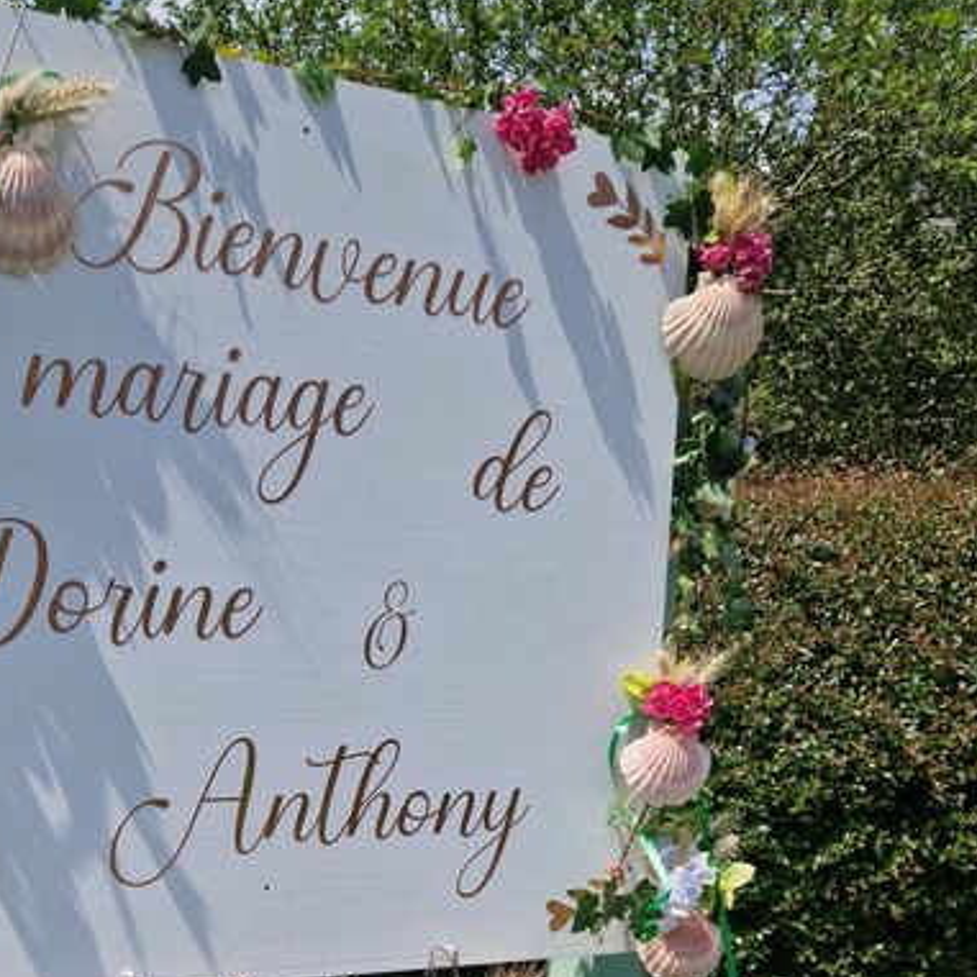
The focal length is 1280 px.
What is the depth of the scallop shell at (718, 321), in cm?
229.1
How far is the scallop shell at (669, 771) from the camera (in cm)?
221.1
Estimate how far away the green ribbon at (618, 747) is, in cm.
226.6
